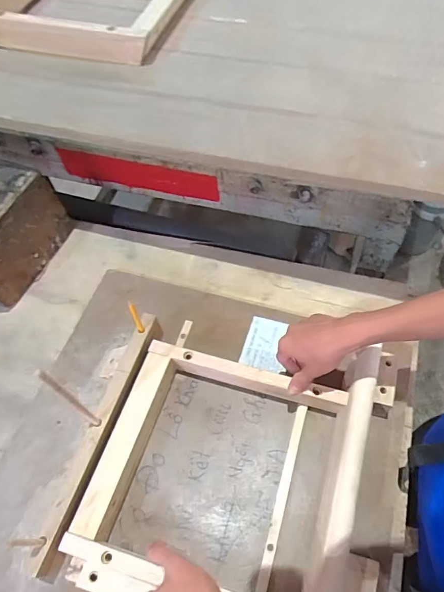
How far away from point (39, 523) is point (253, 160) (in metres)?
0.549

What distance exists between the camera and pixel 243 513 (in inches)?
20.62

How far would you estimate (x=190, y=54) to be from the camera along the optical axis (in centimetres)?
71.4

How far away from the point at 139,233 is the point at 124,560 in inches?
22.46

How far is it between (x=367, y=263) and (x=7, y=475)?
73.1 centimetres

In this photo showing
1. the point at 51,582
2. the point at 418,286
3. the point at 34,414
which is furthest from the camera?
the point at 418,286

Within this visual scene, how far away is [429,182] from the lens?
0.507 meters

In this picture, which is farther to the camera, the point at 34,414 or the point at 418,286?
the point at 418,286

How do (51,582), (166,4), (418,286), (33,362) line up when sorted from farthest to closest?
(418,286), (166,4), (33,362), (51,582)

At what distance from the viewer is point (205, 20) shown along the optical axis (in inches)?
30.32

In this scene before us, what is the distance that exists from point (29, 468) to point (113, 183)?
56.3 cm

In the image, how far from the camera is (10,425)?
0.628 m

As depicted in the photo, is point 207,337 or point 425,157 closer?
point 425,157

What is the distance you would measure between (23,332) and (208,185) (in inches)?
16.77

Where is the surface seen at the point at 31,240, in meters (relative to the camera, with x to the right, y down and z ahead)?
(-0.336, -0.095, 0.753)

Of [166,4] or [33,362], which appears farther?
[166,4]

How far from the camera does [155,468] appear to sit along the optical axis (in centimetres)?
56.6

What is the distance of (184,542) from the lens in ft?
1.676

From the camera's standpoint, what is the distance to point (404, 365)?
0.625 meters

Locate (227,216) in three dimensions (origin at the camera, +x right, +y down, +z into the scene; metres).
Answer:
(0.011, -0.156, 0.832)

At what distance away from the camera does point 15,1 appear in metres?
0.861

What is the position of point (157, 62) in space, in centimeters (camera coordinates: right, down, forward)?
(-10.2, -37.4, 69.8)

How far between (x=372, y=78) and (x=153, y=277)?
47.4 cm
